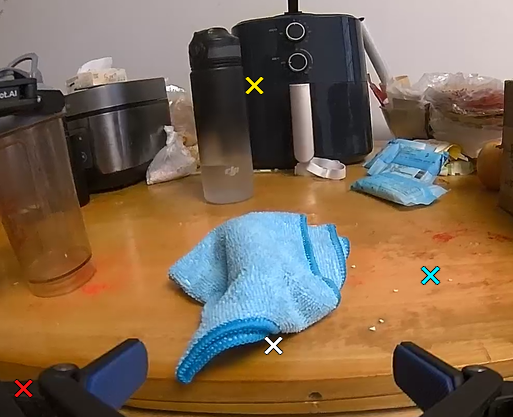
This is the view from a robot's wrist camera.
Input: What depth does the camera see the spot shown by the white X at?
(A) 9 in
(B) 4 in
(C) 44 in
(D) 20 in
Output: (A)
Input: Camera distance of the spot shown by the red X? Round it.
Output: 3 in
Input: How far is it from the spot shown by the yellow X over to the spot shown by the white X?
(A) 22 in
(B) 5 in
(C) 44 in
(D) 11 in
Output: (A)
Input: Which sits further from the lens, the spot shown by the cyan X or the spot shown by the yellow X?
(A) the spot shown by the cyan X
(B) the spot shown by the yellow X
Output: (B)
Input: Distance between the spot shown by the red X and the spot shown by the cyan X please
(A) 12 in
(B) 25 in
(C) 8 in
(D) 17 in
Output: (A)
